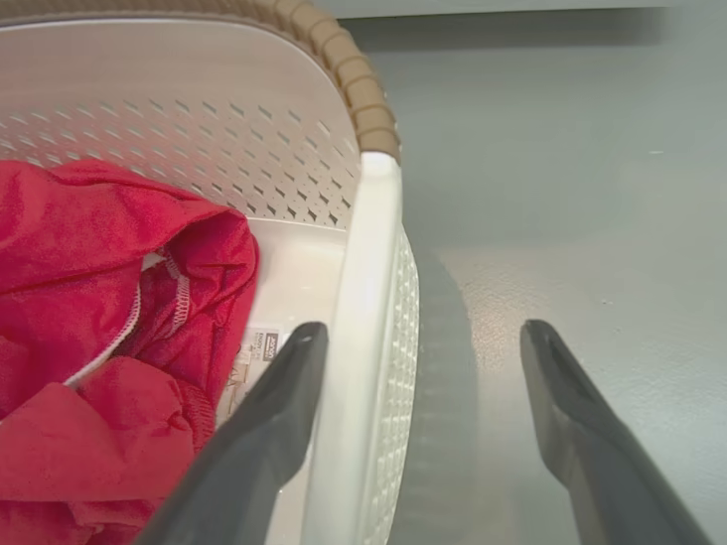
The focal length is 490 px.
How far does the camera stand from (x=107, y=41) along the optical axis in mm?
211

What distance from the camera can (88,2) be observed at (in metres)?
0.197

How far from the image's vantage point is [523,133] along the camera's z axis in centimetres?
27.6

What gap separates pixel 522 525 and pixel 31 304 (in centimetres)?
22.6

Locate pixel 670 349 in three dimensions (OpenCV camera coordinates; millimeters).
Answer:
(144, 35, 211)

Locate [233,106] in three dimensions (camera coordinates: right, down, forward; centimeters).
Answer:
(-5.2, -6.7, 21.9)

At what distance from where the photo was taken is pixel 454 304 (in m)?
0.245

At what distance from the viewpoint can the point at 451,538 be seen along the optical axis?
20.9cm

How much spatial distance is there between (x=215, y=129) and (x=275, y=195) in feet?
0.120

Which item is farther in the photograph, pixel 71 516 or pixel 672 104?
pixel 672 104

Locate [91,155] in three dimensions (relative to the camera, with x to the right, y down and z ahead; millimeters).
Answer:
(-124, -53, 253)

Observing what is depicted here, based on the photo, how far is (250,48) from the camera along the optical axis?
7.58 inches

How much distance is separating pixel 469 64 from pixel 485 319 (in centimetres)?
16.0

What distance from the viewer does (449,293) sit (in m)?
0.247

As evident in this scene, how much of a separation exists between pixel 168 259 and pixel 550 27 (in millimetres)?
249

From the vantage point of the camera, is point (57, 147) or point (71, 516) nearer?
point (71, 516)

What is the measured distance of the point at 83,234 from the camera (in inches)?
8.81

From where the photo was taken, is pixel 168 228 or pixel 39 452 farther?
pixel 168 228

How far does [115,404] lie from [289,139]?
125mm

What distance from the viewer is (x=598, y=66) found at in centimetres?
27.4
